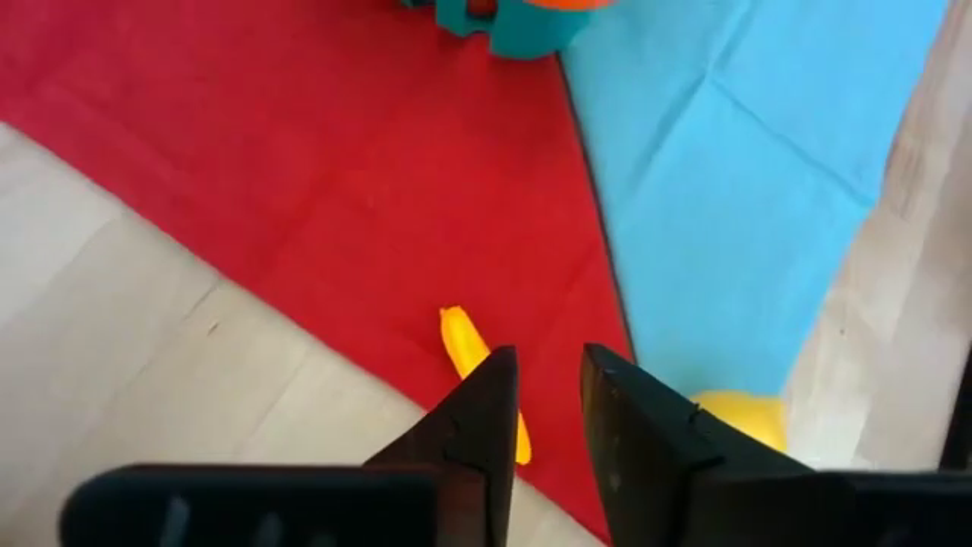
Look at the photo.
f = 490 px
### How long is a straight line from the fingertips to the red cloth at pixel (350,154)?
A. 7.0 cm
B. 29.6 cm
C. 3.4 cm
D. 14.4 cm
D

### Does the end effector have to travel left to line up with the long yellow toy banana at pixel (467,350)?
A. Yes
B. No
A

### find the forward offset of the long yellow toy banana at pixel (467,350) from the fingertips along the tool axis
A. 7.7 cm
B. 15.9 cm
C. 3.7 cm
A

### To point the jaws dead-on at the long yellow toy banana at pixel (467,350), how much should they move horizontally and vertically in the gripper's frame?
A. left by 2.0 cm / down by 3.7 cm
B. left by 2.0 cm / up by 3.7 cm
A

